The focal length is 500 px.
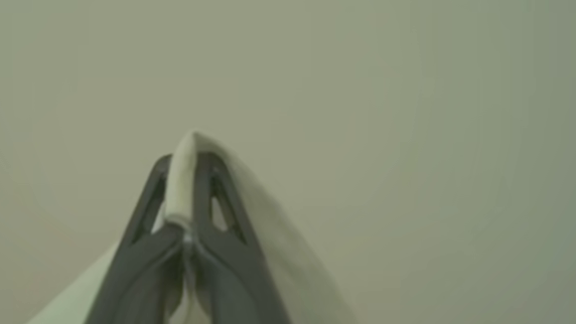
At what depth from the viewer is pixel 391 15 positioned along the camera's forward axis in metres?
0.34

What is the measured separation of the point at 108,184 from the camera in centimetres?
31.3

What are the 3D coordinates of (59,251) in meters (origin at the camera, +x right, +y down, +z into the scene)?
(-0.154, 0.061, 0.316)

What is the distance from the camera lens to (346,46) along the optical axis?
0.33m

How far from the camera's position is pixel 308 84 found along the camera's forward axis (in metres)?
0.31

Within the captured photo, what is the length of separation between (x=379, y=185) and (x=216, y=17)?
0.15 m

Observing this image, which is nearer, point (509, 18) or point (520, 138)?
point (520, 138)

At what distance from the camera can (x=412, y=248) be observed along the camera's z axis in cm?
30.6

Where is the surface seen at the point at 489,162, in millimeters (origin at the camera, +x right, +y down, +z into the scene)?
(114, 0, 302)

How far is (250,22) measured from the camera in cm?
33.1

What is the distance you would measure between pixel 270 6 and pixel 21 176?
0.680 ft

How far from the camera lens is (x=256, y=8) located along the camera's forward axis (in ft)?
1.10

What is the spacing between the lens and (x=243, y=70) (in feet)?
1.04

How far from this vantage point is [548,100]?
1.003 feet

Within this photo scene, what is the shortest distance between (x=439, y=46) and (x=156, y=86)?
0.595ft

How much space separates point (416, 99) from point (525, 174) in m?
0.07

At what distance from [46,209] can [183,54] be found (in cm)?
14.1

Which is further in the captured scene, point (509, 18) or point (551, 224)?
point (509, 18)

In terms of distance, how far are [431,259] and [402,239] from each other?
2.0cm

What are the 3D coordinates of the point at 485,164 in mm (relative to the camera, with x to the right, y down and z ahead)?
(112, 1, 303)
